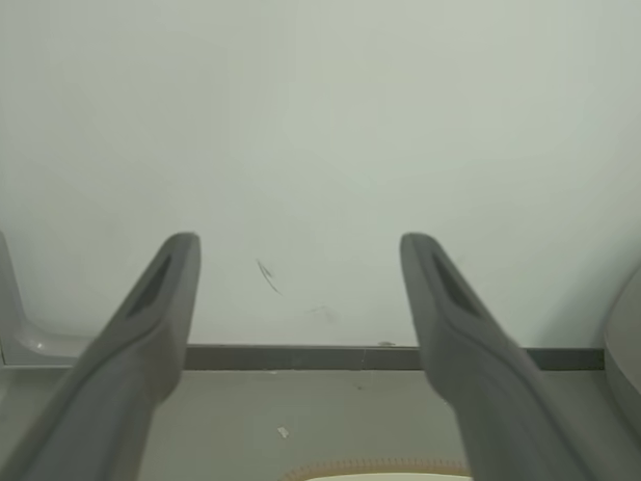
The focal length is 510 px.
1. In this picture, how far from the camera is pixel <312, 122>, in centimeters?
59.2
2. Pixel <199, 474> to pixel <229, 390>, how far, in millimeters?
140
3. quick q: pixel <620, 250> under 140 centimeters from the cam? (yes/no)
Yes.
